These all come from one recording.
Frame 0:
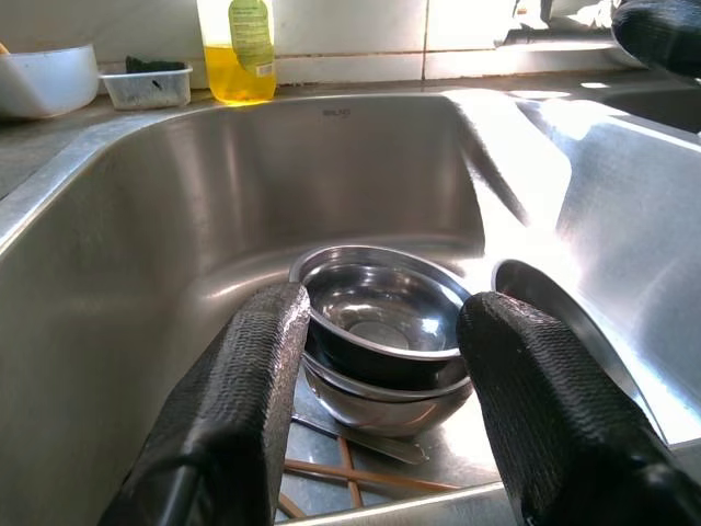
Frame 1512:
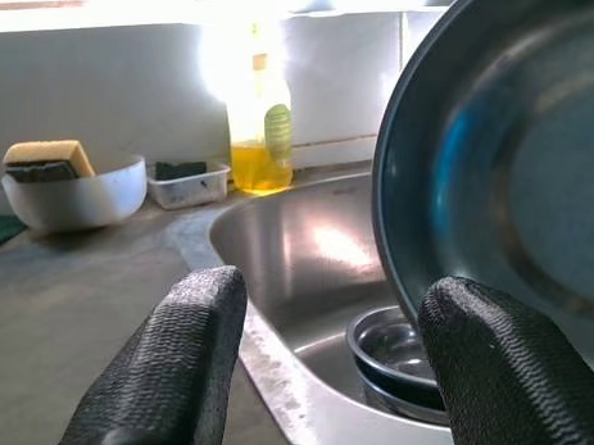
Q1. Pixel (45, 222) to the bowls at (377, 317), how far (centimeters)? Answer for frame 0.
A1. 25.5 cm

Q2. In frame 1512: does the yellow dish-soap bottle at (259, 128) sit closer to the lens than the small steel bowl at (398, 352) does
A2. no

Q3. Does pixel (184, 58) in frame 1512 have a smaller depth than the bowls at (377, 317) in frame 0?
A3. no

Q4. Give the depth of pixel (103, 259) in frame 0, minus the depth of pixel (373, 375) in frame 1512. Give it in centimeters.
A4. -14.3 cm

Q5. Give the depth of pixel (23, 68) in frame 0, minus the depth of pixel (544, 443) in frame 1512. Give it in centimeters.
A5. 31.0 cm

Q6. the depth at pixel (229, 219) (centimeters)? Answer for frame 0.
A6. 46.2 cm

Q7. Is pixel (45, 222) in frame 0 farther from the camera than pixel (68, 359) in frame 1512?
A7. no

